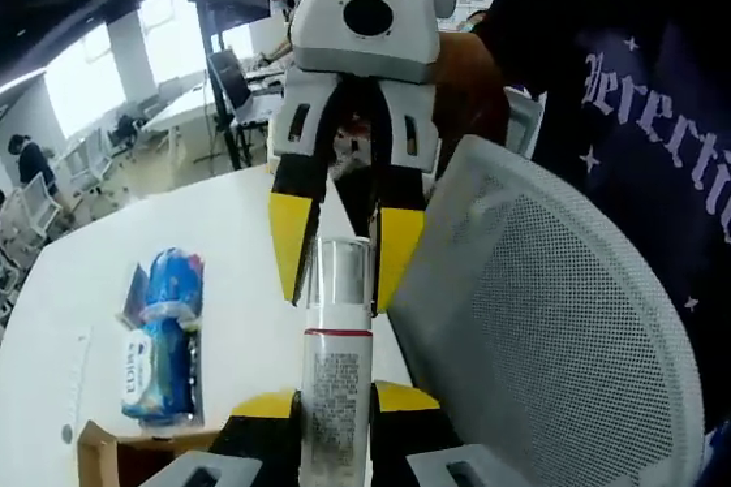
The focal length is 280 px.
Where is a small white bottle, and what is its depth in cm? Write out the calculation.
Pixel: (336, 335)
Edges: (303, 369), (370, 371)
Apparent size = sqrt((370 - 303)^2 + (371 - 369)^2) = 67 px
Physical size ≈ 2.6 cm
Depth = focal length * physical size / apparent size = 280 * 2.6 / 67 = 10.9 cm
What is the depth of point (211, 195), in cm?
65.4
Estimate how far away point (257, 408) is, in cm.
8.4
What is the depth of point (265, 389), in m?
0.325
